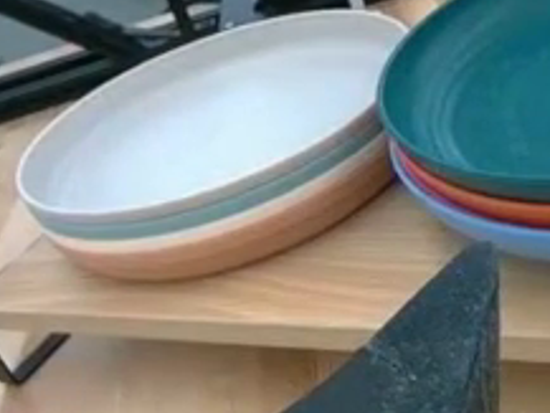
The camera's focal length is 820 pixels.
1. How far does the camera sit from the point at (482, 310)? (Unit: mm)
About 82 mm.
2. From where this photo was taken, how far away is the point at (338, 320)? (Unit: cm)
Approximately 29.6 cm.
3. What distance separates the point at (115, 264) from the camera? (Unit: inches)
Close to 13.8 in.
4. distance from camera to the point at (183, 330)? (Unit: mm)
Close to 338 mm.
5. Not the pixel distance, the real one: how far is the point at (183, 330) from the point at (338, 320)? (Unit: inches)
About 2.7 in.
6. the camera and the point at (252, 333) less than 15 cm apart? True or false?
False
